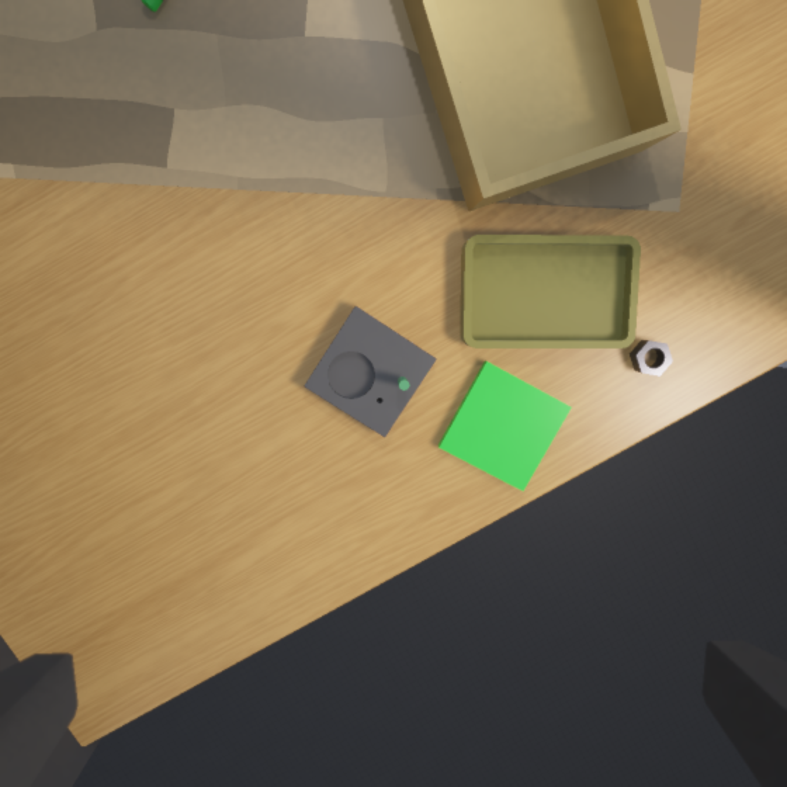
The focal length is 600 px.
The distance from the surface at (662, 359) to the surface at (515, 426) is 0.127 m.
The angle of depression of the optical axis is 81 deg.
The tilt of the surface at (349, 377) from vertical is 90 deg.
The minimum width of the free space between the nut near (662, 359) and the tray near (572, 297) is 0.011 m.
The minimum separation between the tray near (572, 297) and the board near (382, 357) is 0.025 m.
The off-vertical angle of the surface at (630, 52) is 0 deg.
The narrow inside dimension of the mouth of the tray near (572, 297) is 0.072 m.
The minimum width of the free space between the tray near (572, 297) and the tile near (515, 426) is 0.011 m.
